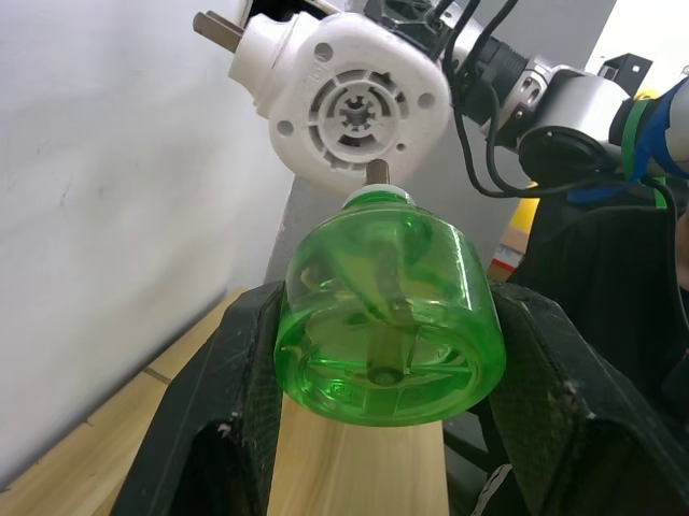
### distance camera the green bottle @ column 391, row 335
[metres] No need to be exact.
Looks like 0.07 metres.

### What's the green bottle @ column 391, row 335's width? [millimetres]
It's about 38 millimetres across.

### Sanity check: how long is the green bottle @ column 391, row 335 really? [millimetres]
55 millimetres or so.

